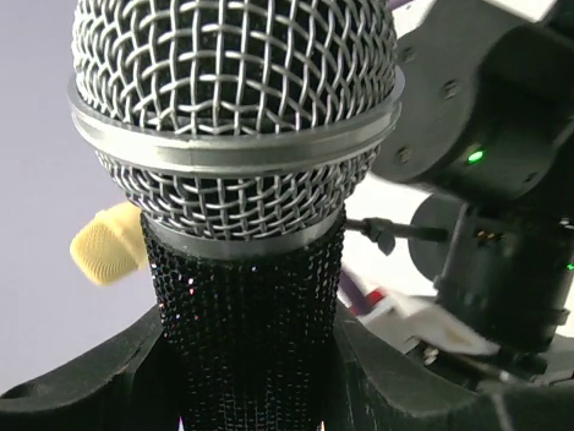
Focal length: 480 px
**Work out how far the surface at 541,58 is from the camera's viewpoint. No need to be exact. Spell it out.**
sixteen centimetres

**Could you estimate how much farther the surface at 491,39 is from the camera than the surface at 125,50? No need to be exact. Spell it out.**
nine centimetres

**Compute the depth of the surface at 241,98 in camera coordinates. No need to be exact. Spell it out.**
seven centimetres

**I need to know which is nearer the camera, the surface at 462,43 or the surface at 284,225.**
the surface at 284,225

